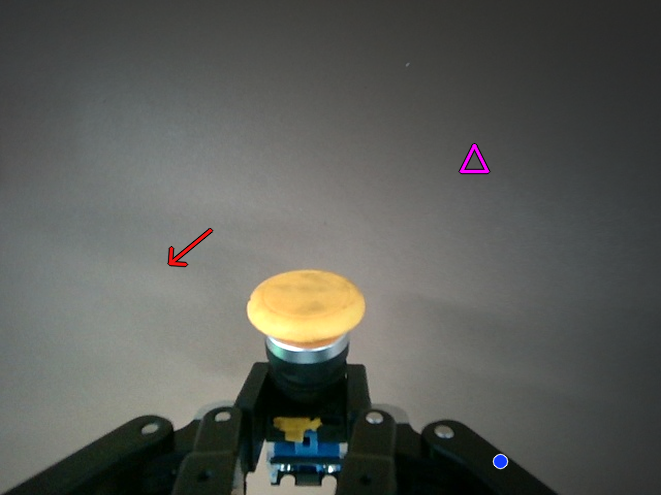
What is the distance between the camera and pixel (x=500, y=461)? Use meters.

0.098

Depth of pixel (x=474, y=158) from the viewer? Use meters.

0.240

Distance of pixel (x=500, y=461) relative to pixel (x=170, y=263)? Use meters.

0.228

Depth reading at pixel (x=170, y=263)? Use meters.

0.265

